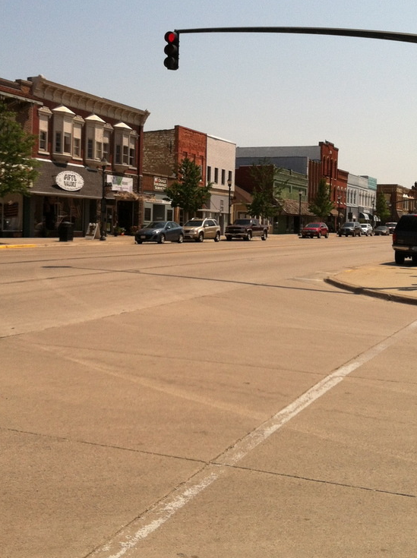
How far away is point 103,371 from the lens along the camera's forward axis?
8266mm

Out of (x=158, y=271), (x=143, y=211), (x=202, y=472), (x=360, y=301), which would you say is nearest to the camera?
(x=202, y=472)

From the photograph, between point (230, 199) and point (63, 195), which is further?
point (230, 199)

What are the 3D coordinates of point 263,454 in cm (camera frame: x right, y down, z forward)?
(41, 129, 561)

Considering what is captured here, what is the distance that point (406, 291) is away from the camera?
18.2 metres

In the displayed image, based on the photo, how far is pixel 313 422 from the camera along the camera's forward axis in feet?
21.3

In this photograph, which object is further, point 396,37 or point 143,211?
point 143,211

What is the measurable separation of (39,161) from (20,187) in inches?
273

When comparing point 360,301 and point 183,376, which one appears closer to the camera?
point 183,376

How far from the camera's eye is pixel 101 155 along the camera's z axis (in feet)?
173

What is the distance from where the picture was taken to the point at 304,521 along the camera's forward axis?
4.42 metres

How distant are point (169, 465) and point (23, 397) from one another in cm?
226

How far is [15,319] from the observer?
462 inches

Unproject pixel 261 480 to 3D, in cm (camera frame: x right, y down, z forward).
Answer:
(35, 133, 507)

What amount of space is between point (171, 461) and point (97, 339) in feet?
16.5

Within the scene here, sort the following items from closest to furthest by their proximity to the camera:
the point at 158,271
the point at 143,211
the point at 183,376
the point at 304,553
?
the point at 304,553, the point at 183,376, the point at 158,271, the point at 143,211

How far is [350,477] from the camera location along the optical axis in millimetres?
5175

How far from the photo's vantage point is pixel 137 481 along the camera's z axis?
496cm

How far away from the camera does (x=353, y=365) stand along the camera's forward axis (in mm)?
9161

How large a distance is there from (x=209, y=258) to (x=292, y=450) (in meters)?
24.6

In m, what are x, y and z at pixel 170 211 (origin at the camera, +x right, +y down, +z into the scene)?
(-3.19, -5.68, 62.78)

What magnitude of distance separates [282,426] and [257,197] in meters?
65.8

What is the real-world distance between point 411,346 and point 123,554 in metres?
7.55
